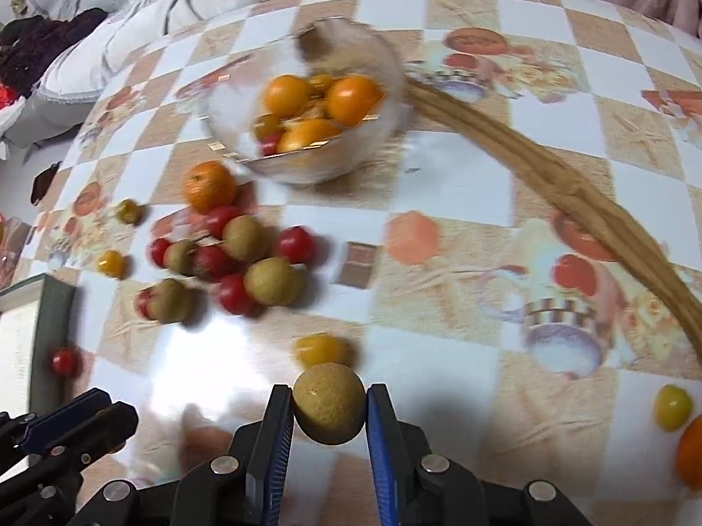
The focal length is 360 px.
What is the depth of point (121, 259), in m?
0.24
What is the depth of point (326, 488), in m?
0.16
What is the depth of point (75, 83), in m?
0.94
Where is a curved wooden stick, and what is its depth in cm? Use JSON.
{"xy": [536, 166], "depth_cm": 16.2}
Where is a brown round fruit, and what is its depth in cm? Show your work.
Location: (328, 391)
Edges: (329, 362), (329, 444)
Apparent size = 444 - 362 = 82 px
Physical size: about 2.7 cm
Depth = focal length * physical size / apparent size = 360 * 2.7 / 82 = 11.9 cm
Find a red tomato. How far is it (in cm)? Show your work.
Location: (295, 243)
Edges: (277, 245), (315, 245)
Apparent size = 315 - 277 = 38 px
Physical size: about 2.0 cm
Depth = focal length * physical size / apparent size = 360 * 2.0 / 38 = 18.9 cm
